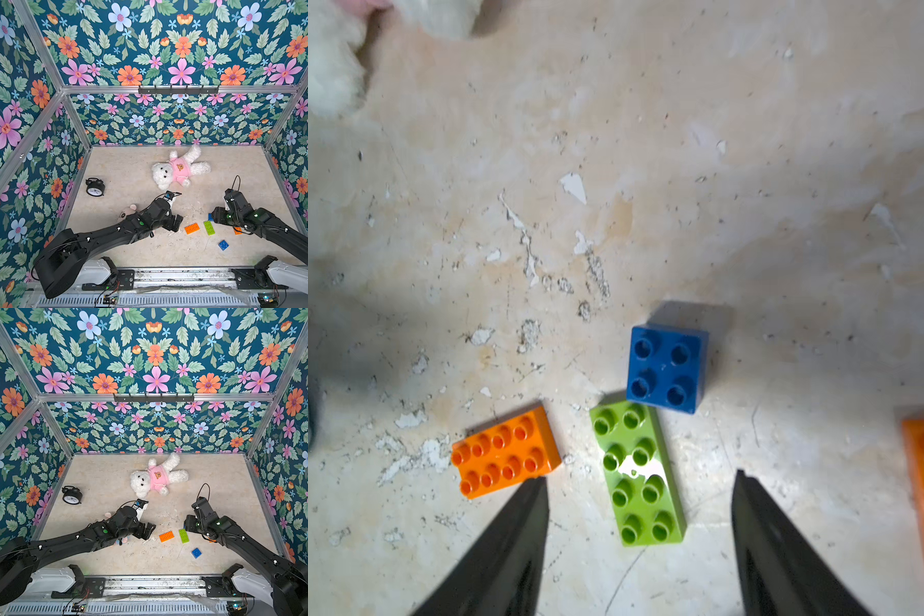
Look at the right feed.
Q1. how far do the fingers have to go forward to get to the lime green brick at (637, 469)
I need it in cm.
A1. 5.2 centimeters

